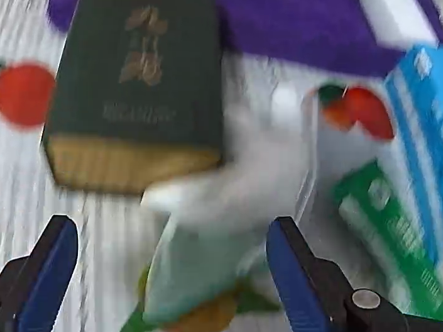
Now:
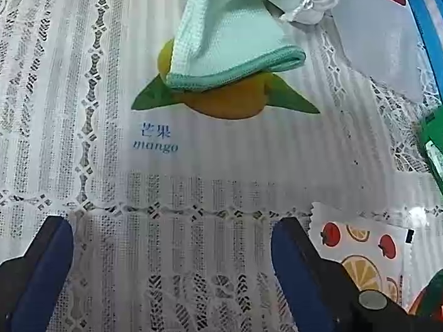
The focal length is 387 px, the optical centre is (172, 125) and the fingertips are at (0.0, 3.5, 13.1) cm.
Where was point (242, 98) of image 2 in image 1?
[213, 312]
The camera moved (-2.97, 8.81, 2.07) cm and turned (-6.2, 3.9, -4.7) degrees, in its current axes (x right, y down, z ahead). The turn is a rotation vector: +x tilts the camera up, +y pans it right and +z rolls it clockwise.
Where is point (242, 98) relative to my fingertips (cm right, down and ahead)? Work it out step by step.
Same point in image 1: (213, 312)
Lens distortion: too large to triangulate
Depth ≈ 16.7 cm
Right of the camera = (x − centre x) × depth ÷ focal length = (242 − 172) × 16.7 ÷ 387 = 3.0 cm
Down from the camera = (y − centre y) × depth ÷ focal length = (98 − 125) × 16.7 ÷ 387 = -1.2 cm
From the fingertips = (right, down, depth) − fingertips = (3.0, -1.2, 16.7) − (0.0, 3.5, 13.1) = (3.0, -4.7, 3.6) cm
Is that point where the fingertips would close? no
